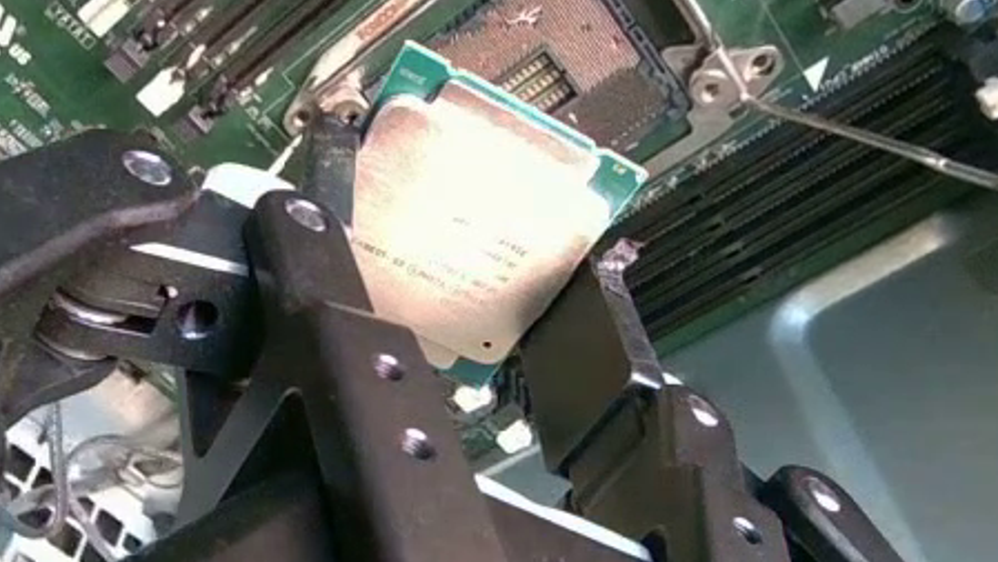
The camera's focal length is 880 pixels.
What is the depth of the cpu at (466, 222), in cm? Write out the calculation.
True span ≈ 4.1 cm
Edge pixels: (357, 160), (567, 280)
Apparent span = √((567 − 357)² + (280 − 160)²) = 242 px
Depth = focal length × true span ÷ apparent span = 880 × 4.1 ÷ 242 = 14.9 cm
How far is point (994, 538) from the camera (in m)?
0.17
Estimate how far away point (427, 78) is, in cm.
13.5
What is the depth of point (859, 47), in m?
0.20
